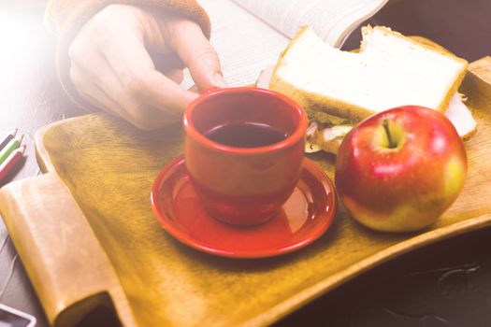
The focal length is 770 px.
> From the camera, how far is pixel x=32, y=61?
65.5 centimeters.
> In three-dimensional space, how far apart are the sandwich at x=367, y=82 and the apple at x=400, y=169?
15.6 centimeters.
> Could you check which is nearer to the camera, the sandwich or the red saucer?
The red saucer.
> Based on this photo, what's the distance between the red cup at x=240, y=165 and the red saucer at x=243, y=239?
5.4 centimeters.
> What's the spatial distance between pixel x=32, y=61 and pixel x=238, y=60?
17.4 centimeters.
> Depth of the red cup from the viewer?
41.2 centimeters.
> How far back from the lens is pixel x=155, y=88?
50.0 centimeters.
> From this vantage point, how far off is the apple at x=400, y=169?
44.1 centimeters.
